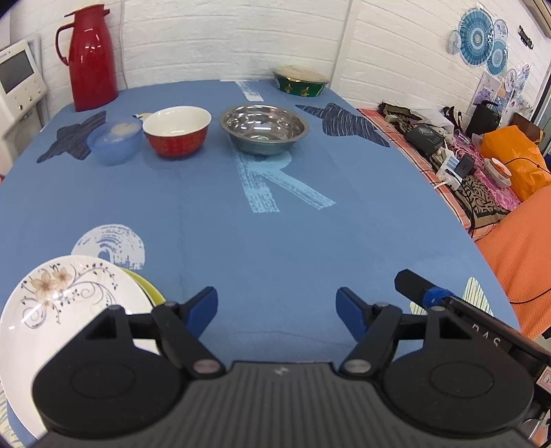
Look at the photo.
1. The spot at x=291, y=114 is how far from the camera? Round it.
43cm
